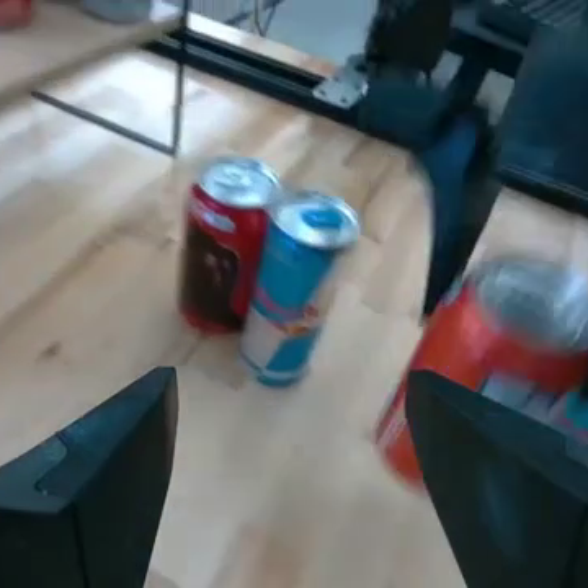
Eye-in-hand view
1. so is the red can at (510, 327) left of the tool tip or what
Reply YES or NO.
NO
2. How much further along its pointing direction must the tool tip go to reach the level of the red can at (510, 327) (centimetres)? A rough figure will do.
about 9 centimetres
